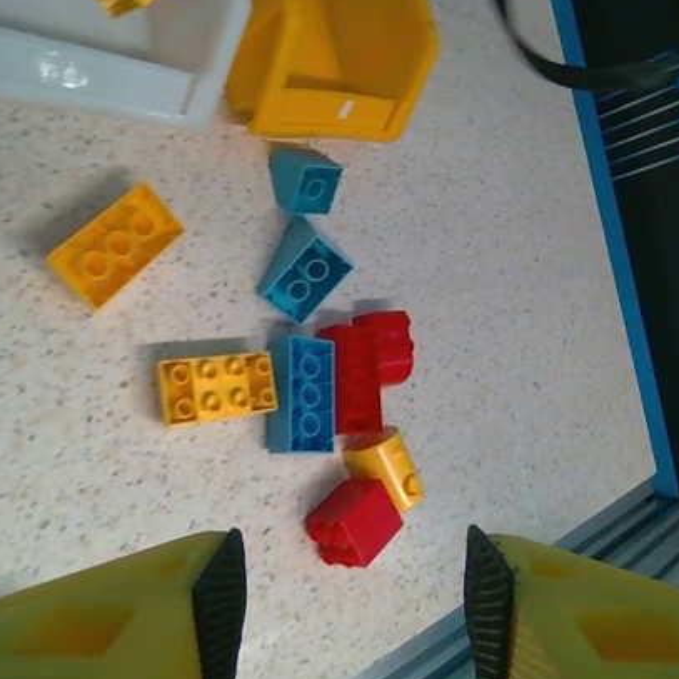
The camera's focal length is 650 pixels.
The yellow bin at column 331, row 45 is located 42 centimeters from the end effector's fingertips.
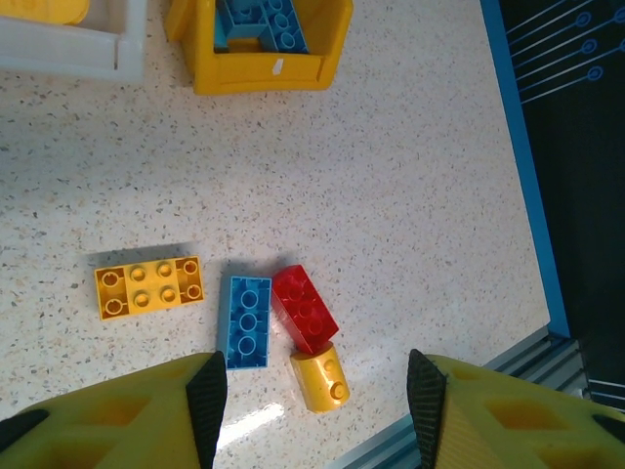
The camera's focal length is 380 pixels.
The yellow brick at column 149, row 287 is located 18 centimeters from the end effector's fingertips.
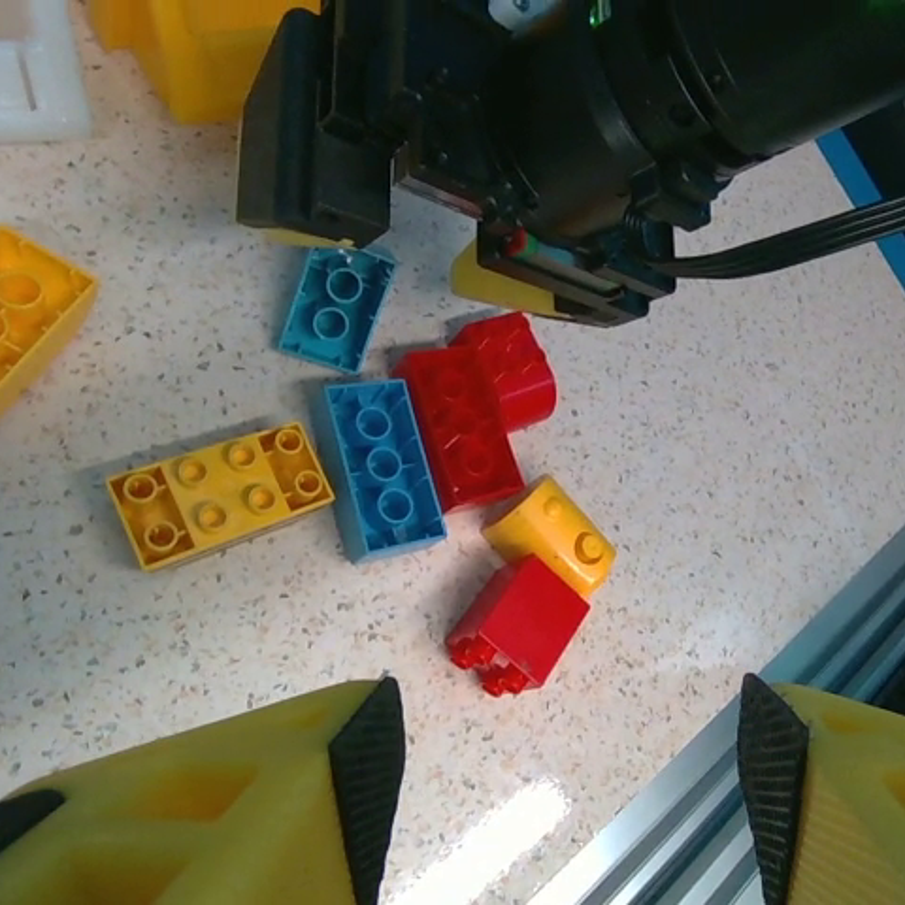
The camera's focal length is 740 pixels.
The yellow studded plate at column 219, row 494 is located 18 centimeters from the end effector's fingertips.
